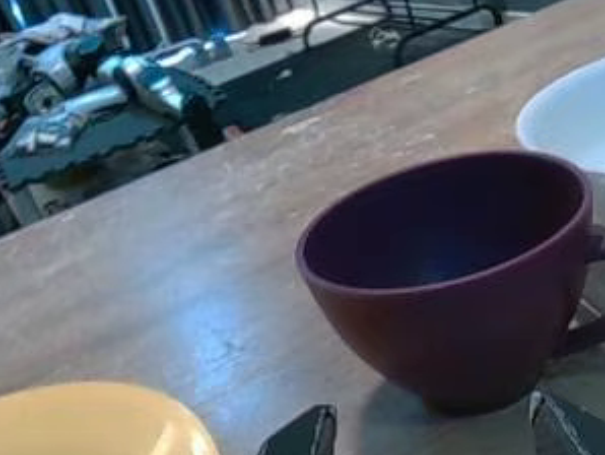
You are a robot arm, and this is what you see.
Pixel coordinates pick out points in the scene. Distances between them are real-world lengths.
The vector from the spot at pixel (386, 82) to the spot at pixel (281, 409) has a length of 41.1 cm.
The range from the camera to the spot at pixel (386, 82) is 66.2 cm.
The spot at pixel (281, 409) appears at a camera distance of 30.0 cm.
